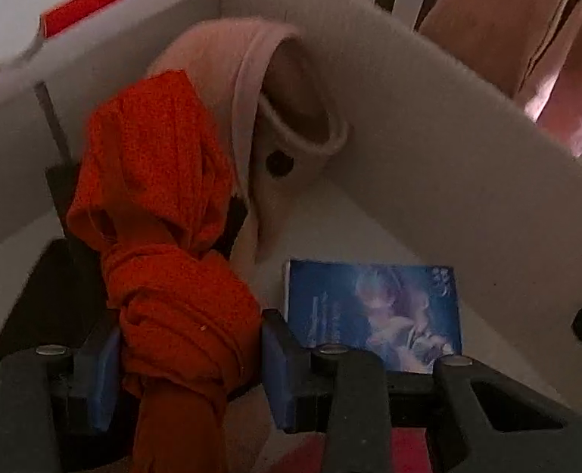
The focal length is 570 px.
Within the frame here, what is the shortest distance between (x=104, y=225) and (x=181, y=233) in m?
0.025

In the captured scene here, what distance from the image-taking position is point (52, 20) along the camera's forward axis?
0.621 feet

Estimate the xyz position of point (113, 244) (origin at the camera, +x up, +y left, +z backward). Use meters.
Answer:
(-0.002, 0.050, -0.155)

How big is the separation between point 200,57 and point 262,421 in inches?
5.35

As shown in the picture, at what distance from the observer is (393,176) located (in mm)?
250

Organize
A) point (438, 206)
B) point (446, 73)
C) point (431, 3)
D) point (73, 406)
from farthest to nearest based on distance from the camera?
point (431, 3) > point (438, 206) > point (446, 73) > point (73, 406)

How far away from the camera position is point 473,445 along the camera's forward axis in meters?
0.073

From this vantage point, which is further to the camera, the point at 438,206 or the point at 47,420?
the point at 438,206

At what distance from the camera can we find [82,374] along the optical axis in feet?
0.319

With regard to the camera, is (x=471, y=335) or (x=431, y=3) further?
(x=431, y=3)

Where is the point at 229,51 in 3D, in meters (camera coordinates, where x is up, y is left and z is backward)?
(0.069, 0.022, -0.201)

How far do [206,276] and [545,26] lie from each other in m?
0.467

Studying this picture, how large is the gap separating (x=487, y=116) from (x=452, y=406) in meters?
0.133

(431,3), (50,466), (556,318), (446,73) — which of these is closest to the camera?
(50,466)

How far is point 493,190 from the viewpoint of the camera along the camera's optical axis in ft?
0.683

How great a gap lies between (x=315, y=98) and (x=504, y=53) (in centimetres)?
37.0

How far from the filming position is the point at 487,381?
0.093 metres

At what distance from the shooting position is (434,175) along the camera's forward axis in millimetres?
230

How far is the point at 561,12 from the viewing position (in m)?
0.451

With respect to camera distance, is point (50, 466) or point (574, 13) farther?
point (574, 13)

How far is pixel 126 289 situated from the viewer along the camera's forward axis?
13.5 centimetres

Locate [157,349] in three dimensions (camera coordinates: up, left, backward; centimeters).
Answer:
(-2.6, 3.0, -12.6)

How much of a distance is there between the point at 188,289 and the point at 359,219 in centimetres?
15.8
